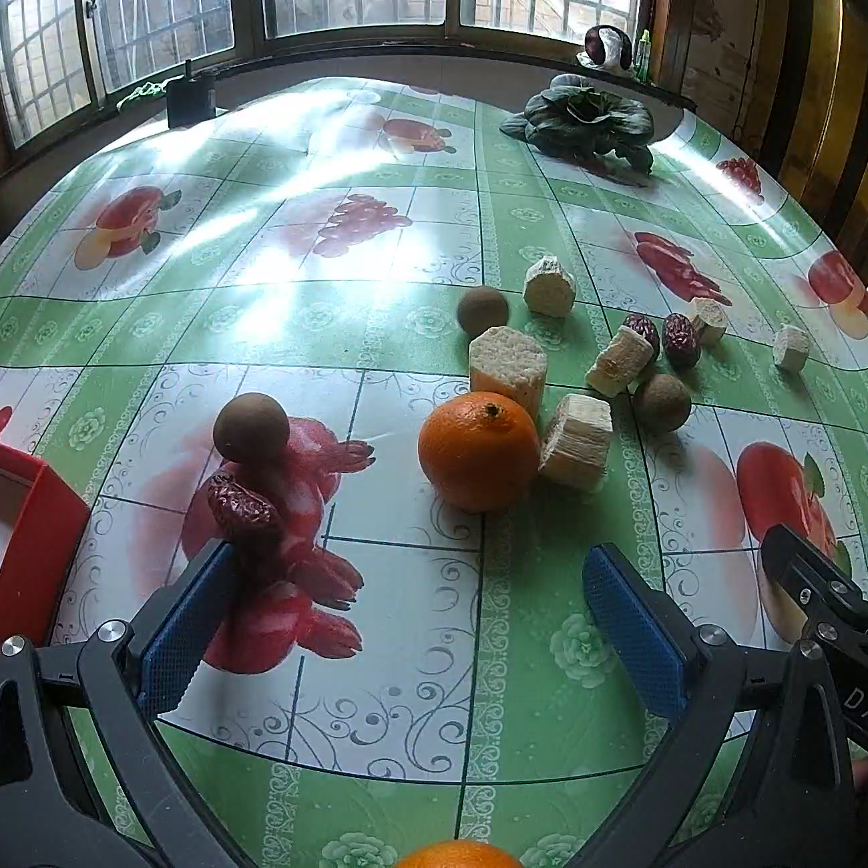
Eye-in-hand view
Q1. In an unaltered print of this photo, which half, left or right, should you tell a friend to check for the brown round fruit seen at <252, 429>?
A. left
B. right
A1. A. left

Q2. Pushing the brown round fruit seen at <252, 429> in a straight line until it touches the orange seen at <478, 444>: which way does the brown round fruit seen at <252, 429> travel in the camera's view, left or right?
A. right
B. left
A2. A. right

